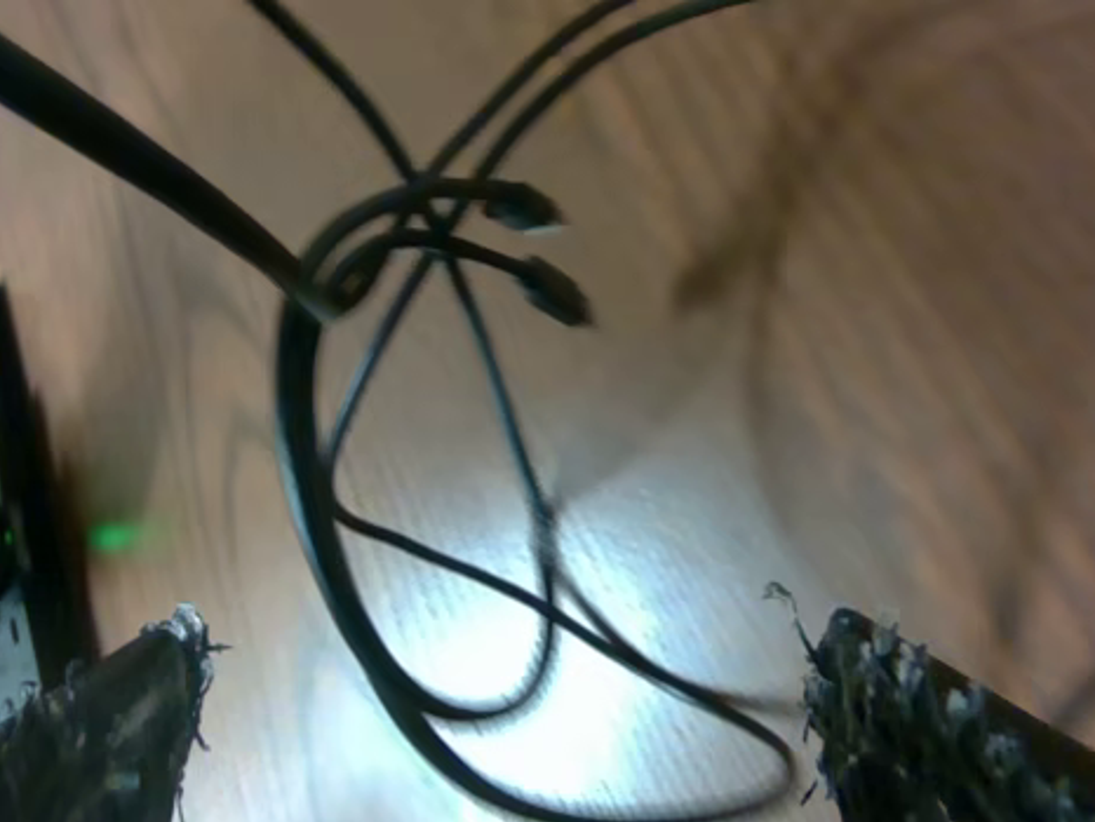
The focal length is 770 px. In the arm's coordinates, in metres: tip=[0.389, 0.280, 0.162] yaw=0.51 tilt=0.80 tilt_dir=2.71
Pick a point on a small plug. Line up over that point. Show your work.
Small plug: pixel (551, 290)
Going straight down, the gripper lands at: (762, 619)
Gap right in the image ≈ -0.071 m
Gap up in the image ≈ 0.120 m
Image right, in the arm's axes = (cos(yaw), sin(yaw)) = (cos(0.51), sin(0.51)) = (0.873, 0.488)
Image up, in the arm's axes = (-sin(yaw), cos(yaw)) = (-0.488, 0.873)
Move = gap right · image right + gap up · image up = -0.071 · (0.873, 0.488) + 0.120 · (-0.488, 0.873) = (-0.121, 0.070) m
New position = tip + move = (0.389, 0.280) + (-0.121, 0.070) = (0.268, 0.350) m
Distance to move = √((-0.121)² + 0.070²) = 0.140 m
Already lined up (within 0.02 m)? 0.140 ≥ 0.02, so no
